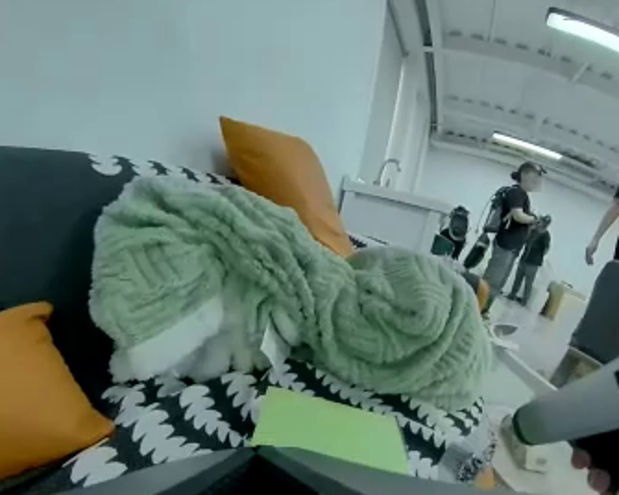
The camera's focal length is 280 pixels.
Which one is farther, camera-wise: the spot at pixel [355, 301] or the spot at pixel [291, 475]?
The spot at pixel [355, 301]
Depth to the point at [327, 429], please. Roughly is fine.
Approx. 24 cm
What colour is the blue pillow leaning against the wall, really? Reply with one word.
Orange
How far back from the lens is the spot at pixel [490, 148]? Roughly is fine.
Approx. 494 cm
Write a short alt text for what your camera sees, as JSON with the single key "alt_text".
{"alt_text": "A crumpled blanket and cushions on a sofa, with people standing in the background of a bright room."}
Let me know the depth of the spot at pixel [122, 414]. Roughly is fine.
Approx. 20 cm
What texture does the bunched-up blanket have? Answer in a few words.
Fluffy with raised ridges
